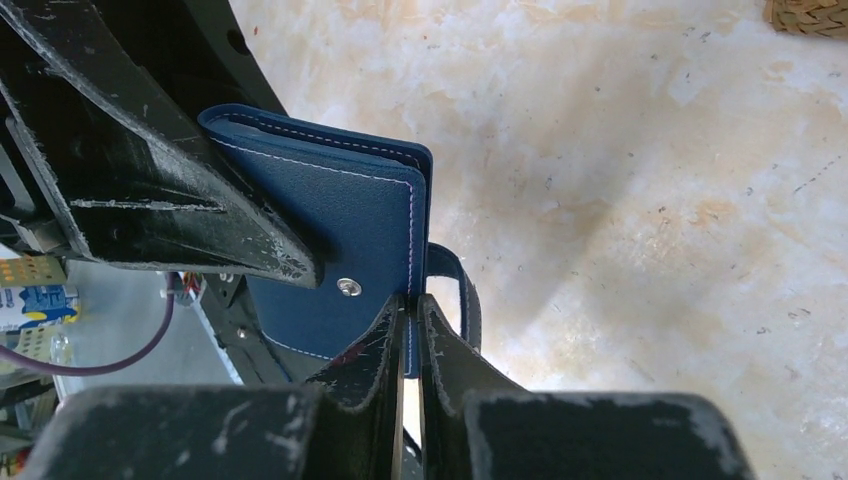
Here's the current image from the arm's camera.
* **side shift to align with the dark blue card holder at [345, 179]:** 1.7 centimeters to the left.
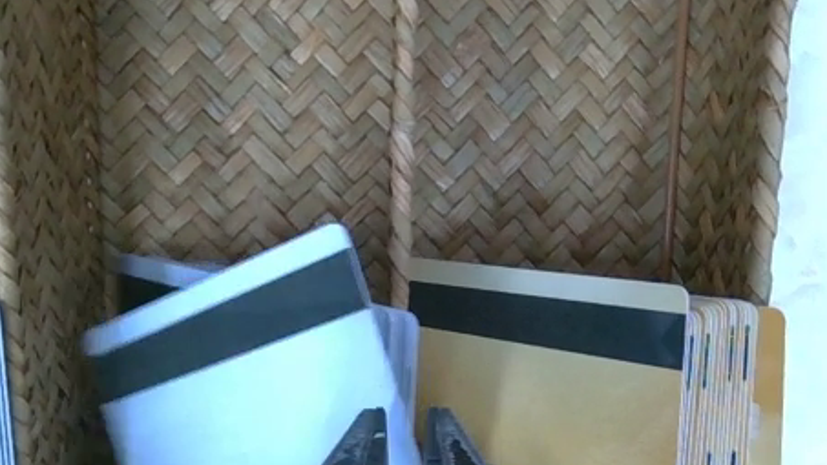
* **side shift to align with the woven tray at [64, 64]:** 7.8 centimeters to the left.
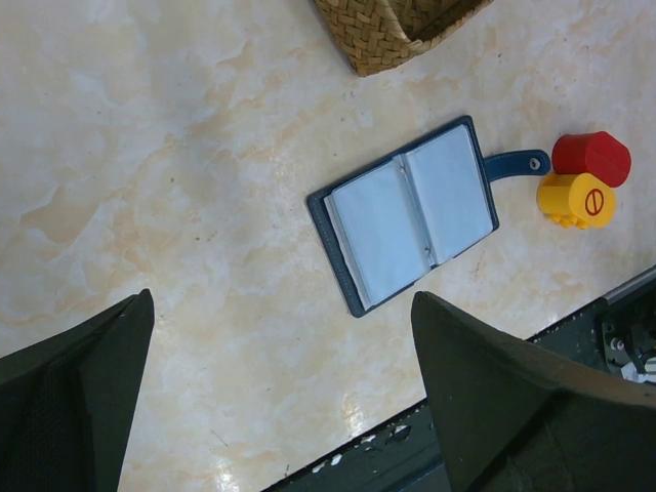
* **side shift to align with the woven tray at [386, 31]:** 6.4 centimeters to the right.
